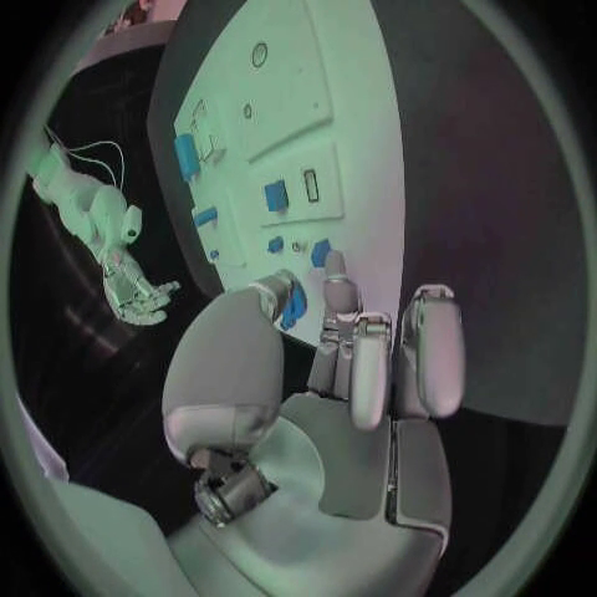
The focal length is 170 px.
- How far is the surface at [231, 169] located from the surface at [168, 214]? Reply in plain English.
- The Euclidean distance from the surface at [231, 169] to the surface at [168, 214] measures 40.6 centimeters.
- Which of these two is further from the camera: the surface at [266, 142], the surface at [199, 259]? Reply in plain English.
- Ranking the surface at [266, 142] and the surface at [199, 259] by depth, the farther comes out as the surface at [199, 259].
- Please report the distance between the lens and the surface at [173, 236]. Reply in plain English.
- The surface at [173, 236] is at a depth of 43.5 centimeters.
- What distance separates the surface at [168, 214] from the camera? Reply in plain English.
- The camera is separated from the surface at [168, 214] by 41.7 centimeters.
